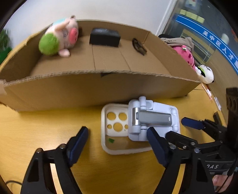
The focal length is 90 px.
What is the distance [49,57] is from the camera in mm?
176

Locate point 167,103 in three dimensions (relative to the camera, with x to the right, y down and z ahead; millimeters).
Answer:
(119, 2, 192)

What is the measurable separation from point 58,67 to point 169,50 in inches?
14.04

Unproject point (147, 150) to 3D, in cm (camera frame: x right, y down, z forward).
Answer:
(4.5, 7.1, 11.8)

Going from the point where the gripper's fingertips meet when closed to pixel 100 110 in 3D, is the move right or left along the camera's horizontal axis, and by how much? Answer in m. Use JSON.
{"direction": "left", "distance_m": 0.026}

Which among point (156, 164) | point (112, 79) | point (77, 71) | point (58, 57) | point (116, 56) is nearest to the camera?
point (77, 71)

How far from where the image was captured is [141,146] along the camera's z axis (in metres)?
0.123

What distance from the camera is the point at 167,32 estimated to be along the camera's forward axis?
70.0 cm

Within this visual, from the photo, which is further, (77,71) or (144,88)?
(144,88)

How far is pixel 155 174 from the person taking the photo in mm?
101

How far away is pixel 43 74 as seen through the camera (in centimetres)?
14.5

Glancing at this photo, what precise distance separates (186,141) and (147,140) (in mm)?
58

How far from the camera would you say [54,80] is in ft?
0.201

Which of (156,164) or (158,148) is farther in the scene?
(156,164)

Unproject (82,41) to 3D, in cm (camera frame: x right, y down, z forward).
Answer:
(-12.3, -21.7, 25.7)

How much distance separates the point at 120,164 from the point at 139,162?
2.9cm

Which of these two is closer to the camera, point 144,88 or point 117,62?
point 144,88

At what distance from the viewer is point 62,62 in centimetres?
17.5

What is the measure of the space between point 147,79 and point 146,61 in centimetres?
21.5

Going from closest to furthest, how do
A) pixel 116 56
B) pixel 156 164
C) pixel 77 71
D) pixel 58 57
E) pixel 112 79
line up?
pixel 77 71
pixel 112 79
pixel 156 164
pixel 58 57
pixel 116 56

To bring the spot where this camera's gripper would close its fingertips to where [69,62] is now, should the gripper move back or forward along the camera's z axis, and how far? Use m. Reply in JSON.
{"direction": "forward", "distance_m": 0.050}

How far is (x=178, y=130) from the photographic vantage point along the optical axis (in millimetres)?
127

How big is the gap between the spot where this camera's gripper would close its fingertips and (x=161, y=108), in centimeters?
8.2

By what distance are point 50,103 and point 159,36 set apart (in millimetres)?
986

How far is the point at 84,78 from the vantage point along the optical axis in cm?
7.1

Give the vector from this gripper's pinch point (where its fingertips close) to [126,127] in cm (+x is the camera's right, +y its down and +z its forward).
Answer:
(1.4, 0.4, 0.6)

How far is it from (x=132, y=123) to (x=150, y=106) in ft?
0.151
